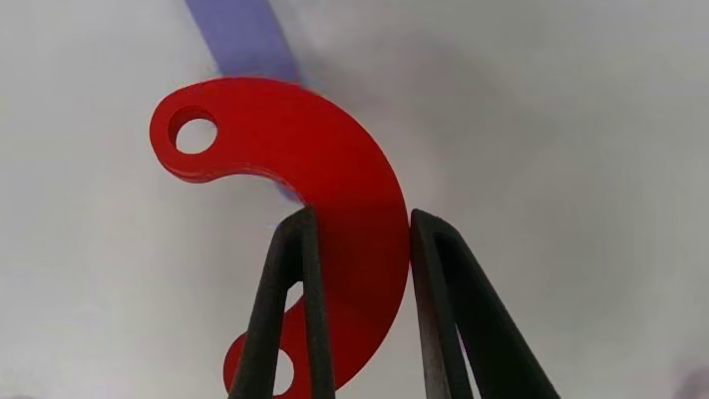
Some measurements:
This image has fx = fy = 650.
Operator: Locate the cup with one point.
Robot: I'd need a view that shows the cup, and this one doesn't.
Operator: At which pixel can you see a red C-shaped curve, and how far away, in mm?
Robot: <327, 204>, 130 millimeters
